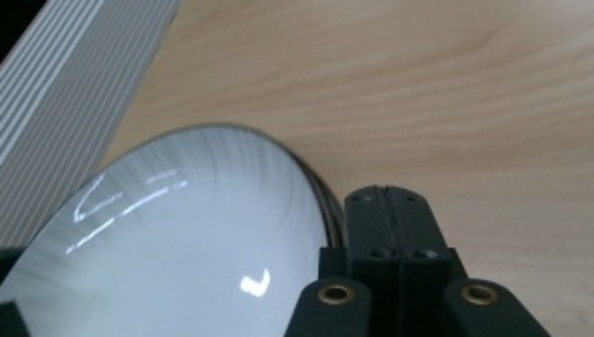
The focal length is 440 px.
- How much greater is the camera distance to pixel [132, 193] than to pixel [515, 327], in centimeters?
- 16.2cm
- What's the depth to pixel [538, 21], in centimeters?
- 20.3cm
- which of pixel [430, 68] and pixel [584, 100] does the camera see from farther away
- pixel [430, 68]
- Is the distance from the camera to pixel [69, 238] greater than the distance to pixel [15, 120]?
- no
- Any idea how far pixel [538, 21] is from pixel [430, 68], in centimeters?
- 5.4cm
